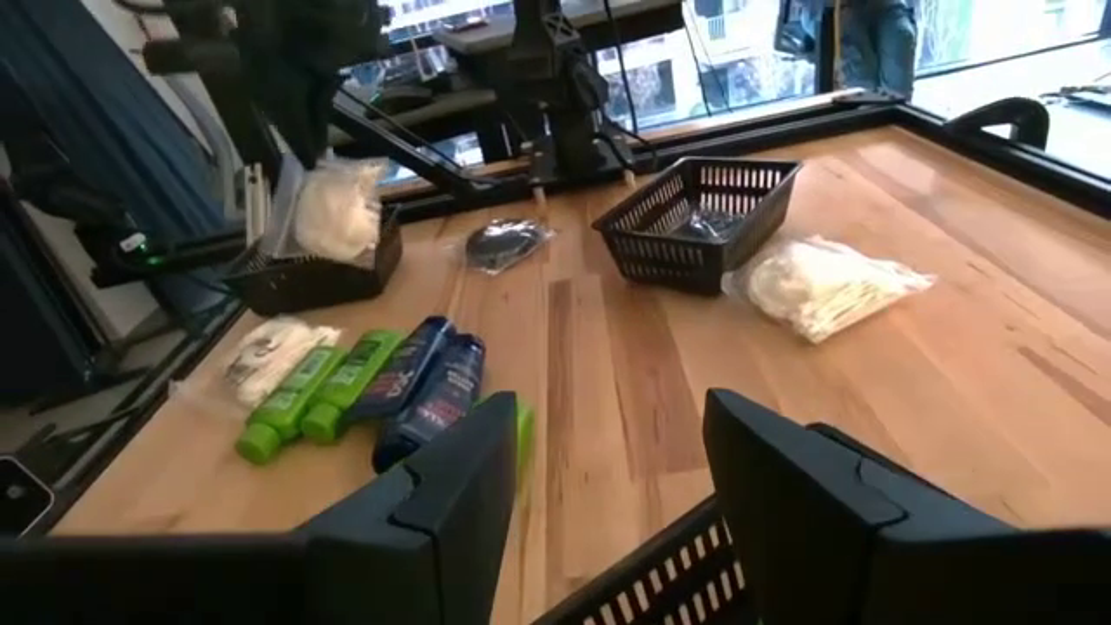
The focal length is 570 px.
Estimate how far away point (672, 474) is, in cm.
28.5
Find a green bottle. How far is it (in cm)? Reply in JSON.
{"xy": [322, 424], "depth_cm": 34.9}
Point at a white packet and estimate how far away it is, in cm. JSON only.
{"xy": [816, 283], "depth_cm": 36.3}
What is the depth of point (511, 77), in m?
0.616
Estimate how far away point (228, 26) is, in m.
0.376
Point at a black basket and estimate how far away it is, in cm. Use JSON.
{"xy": [723, 188], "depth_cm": 51.0}
